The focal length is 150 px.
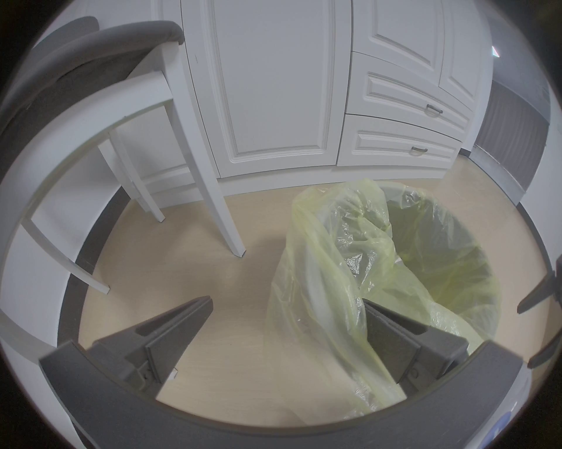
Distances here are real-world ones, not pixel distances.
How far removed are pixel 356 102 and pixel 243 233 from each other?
509 mm

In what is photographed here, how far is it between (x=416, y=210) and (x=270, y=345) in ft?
1.11

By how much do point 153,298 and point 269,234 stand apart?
0.37 meters

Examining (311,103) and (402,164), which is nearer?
(311,103)

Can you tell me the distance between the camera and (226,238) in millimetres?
325

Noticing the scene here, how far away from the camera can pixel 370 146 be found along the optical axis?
1.483 ft

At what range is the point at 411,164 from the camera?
0.52m

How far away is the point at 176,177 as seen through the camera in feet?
1.42

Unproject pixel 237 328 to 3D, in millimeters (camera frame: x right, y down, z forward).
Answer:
(-90, 214, 269)

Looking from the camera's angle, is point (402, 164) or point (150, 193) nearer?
point (150, 193)

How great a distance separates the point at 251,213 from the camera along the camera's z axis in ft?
1.58

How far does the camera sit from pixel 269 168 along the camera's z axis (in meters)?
0.48

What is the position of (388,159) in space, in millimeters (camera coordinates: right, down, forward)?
(428, -263, 495)

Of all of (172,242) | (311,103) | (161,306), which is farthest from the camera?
(172,242)

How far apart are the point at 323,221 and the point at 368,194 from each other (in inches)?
2.63

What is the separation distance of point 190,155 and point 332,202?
189 mm

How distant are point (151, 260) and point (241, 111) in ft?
1.67

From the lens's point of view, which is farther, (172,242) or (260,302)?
(172,242)

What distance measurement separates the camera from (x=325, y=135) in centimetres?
41.5

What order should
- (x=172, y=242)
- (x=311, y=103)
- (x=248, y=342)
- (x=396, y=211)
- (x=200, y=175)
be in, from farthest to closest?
1. (x=172, y=242)
2. (x=311, y=103)
3. (x=248, y=342)
4. (x=200, y=175)
5. (x=396, y=211)

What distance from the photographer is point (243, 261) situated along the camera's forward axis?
14.73 inches

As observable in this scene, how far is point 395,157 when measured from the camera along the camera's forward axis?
1.606ft

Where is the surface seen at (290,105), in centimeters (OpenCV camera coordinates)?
(2.6, -31.8, 33.7)
